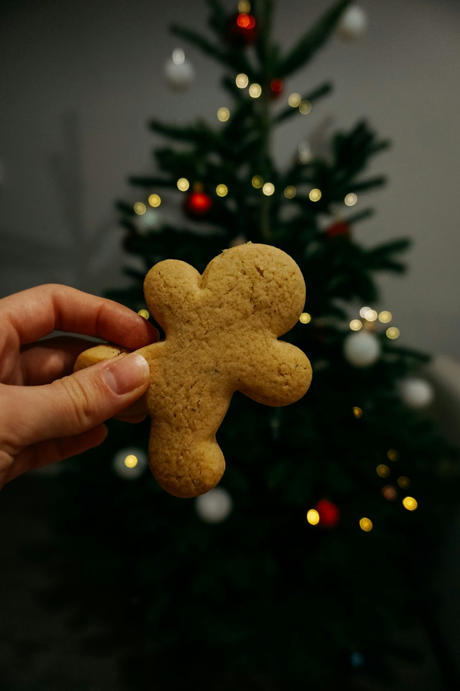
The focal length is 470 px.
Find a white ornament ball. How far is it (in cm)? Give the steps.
Location: (179, 71)
Endpoints: (177, 48), (181, 90)
Size in pixels = sqrt((181 - 177)^2 + (90 - 48)^2) = 42 px
Actual size: about 7.0 cm
Distance from the camera = focal length * actual size / size in pixels = 470 * 7.0 / 42 = 78.3 cm
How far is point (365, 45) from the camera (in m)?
1.117
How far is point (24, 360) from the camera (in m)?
0.561
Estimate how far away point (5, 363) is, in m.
0.524
